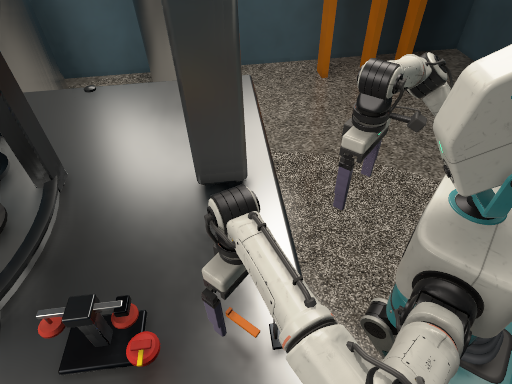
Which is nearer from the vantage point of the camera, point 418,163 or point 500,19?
point 418,163

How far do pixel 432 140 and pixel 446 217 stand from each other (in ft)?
8.05

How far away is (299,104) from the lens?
3259mm

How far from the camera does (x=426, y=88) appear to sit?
793mm

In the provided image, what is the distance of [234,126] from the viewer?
1022 millimetres

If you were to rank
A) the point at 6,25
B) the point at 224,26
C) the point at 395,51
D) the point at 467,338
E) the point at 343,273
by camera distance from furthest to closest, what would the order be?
the point at 395,51
the point at 6,25
the point at 343,273
the point at 224,26
the point at 467,338

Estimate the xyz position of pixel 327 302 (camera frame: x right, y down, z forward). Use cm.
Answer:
(37.5, 58.0, 175.9)

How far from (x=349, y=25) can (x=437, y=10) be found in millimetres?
1014

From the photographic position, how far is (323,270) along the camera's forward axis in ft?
6.24

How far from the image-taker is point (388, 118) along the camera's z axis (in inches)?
24.55

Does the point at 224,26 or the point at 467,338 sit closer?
the point at 467,338

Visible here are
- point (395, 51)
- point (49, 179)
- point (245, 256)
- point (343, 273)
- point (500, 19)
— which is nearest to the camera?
point (245, 256)

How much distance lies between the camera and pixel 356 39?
391.7 centimetres

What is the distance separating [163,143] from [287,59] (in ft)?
9.98

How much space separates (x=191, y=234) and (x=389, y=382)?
78.5 centimetres

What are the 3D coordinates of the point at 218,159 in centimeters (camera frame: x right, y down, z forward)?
(-12.3, -10.7, 110.0)

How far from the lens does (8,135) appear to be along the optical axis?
1.00 metres

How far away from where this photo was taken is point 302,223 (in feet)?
7.08

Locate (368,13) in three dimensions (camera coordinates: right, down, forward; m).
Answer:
(1.254, -1.990, 3.734)

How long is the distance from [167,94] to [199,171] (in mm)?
742

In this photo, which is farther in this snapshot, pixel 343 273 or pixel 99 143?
pixel 343 273

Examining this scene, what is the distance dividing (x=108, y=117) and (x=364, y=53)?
10.068 ft

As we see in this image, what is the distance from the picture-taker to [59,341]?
79.7 cm
